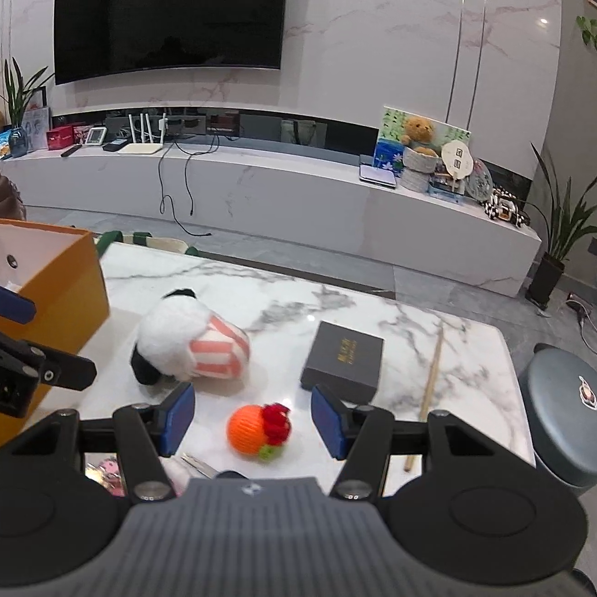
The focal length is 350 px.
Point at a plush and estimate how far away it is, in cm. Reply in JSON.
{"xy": [184, 340], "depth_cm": 29.9}
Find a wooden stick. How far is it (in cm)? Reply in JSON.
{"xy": [439, 343], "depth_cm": 39.7}
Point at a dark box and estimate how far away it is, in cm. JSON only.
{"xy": [345, 359], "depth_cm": 32.7}
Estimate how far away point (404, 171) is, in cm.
120.8
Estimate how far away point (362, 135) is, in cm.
131.4
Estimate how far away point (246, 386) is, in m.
0.339
